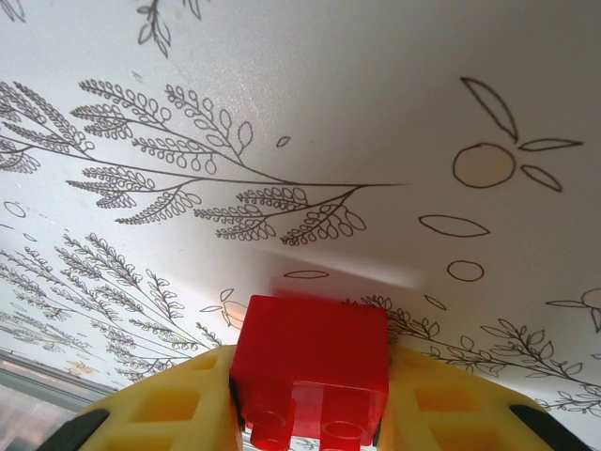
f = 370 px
the spot at [356, 256] vs the spot at [549, 104] farther:
The spot at [356, 256]
the spot at [573, 400] vs the spot at [63, 305] farther:
The spot at [63, 305]
the spot at [18, 369] vs the spot at [457, 378] farther:
The spot at [18, 369]
depth at the spot at [145, 258]:
10 cm
3D distance between the spot at [457, 378] and the spot at [63, 305]:
14 cm
